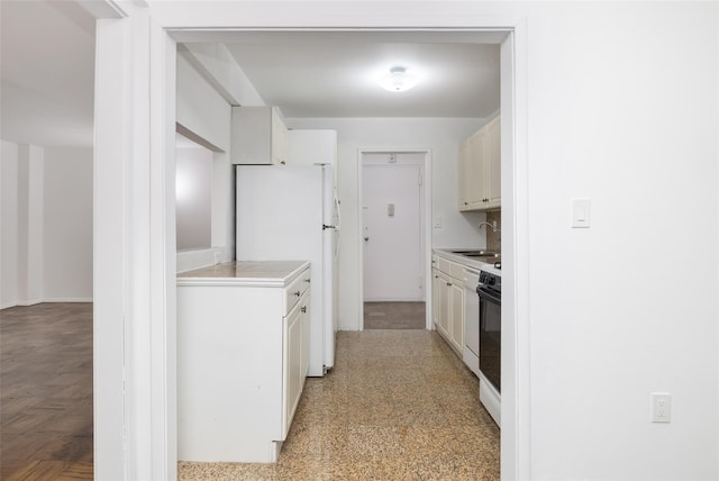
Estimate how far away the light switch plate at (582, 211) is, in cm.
151.5
